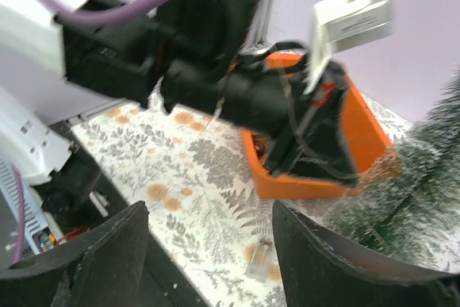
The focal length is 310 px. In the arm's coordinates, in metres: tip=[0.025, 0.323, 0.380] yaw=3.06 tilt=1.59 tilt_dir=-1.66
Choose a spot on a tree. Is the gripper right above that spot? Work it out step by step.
Tree: at (401, 214)
Spot straight below the gripper: below the picture
Offset right in the picture ≈ 0.202 m
Offset up in the picture ≈ 0.090 m
Picture right, in the arm's axes = (cos(yaw), sin(yaw)) = (cos(3.06), sin(3.06)) = (-0.997, 0.082)
Picture up, in the arm's axes = (-sin(yaw), cos(yaw)) = (-0.082, -0.997)
Move = offset right × picture right + offset up × picture up = 0.202 × (-0.997, 0.082) + 0.090 × (-0.082, -0.997) = (-0.209, -0.073) m
Goal = tip + move = (0.025, 0.323) + (-0.209, -0.073) = (-0.184, 0.250) m
Length of the move = √((-0.209)² + (-0.073)²) = 0.221 m
Lined up (within 0.02 m)? 0.221 ≥ 0.02, so no
